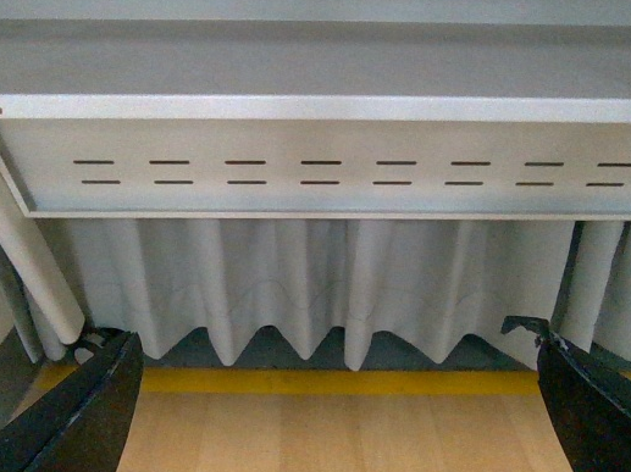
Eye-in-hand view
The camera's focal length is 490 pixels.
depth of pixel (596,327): 0.825 m.
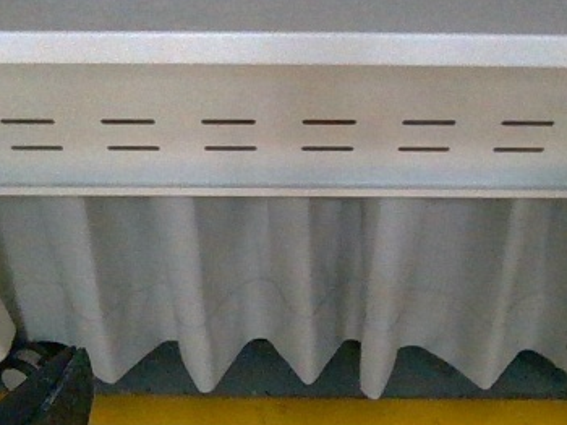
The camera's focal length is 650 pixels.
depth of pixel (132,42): 0.380 m.
